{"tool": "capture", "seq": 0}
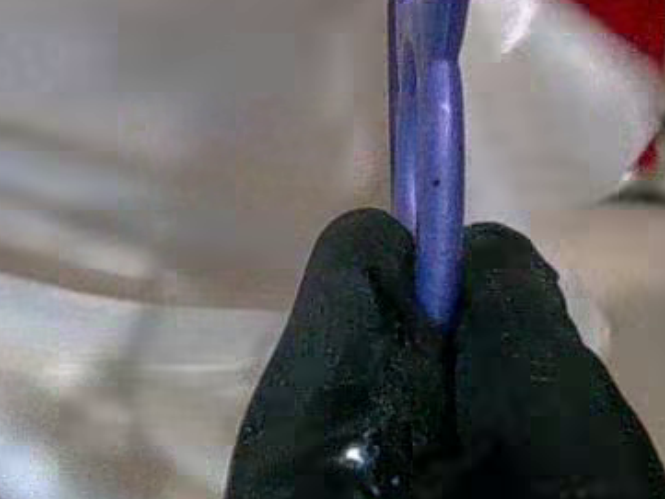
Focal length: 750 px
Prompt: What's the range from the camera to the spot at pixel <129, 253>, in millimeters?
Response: 214mm

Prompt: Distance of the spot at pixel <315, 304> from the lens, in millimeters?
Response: 73mm

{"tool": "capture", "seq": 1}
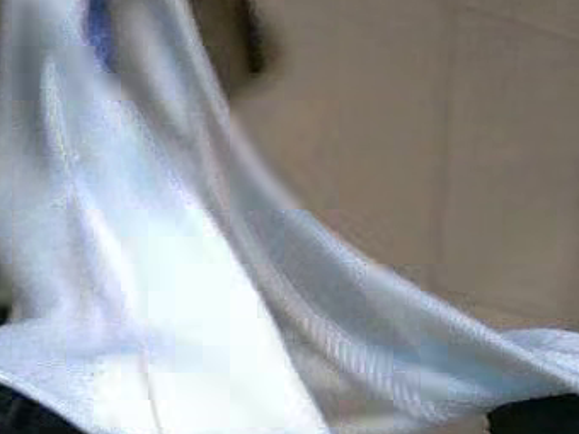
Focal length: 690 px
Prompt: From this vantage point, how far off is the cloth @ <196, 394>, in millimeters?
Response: 75mm

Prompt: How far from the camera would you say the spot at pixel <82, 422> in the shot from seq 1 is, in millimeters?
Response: 70mm

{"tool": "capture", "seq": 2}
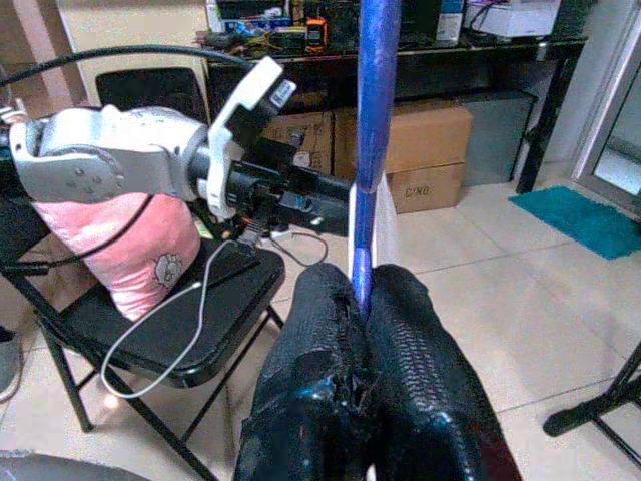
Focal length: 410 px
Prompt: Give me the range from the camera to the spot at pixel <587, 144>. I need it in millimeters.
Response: 1825mm

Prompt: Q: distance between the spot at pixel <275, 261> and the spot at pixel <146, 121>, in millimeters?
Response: 689mm

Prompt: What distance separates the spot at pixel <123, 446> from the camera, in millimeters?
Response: 1004mm

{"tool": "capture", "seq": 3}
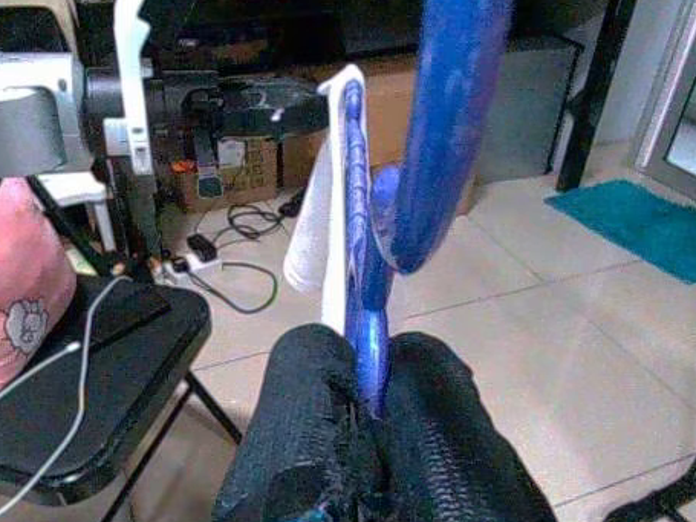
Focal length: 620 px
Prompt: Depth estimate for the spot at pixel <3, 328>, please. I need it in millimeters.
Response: 778mm

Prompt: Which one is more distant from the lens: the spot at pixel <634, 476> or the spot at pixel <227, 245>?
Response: the spot at pixel <227, 245>

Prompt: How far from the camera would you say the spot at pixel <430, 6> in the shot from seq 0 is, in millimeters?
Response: 78mm

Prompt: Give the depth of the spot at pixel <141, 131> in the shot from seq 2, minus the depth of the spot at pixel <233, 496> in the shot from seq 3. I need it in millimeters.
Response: 233mm

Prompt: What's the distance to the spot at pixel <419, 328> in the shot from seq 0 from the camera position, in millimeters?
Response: 70mm

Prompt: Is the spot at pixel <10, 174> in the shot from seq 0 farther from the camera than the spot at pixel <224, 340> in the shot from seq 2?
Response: no

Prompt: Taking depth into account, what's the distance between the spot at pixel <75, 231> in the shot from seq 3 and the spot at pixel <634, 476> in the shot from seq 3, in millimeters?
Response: 1064mm

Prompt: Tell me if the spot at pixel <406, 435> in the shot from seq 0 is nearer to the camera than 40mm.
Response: no

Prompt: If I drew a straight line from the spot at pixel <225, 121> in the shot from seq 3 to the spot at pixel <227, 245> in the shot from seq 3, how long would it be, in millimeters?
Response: 1457mm

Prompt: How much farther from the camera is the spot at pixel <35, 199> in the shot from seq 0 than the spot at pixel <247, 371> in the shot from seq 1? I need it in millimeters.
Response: 129mm

